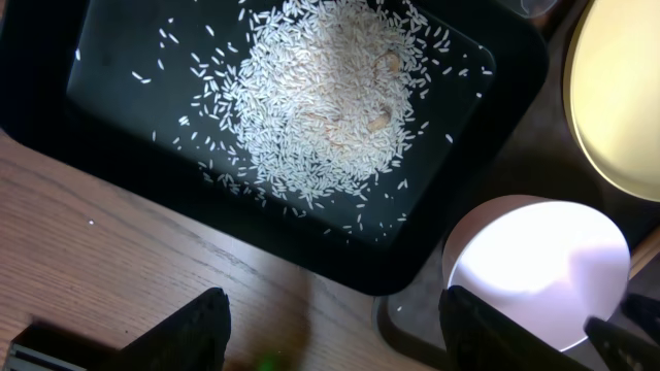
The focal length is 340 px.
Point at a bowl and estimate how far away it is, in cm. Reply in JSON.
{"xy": [537, 254], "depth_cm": 25.5}
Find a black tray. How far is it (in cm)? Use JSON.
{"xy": [86, 119], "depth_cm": 22.4}
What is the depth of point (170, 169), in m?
0.234
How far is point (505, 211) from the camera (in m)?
0.208
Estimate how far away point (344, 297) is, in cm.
27.5
